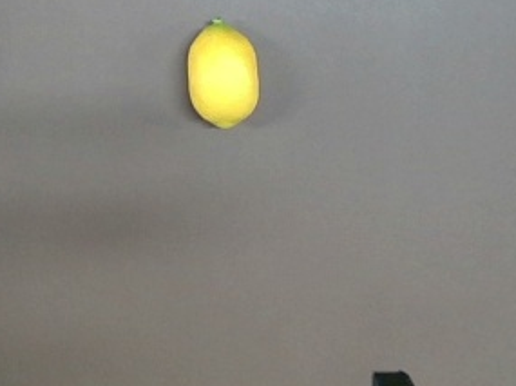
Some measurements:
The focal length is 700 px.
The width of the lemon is six centimetres.
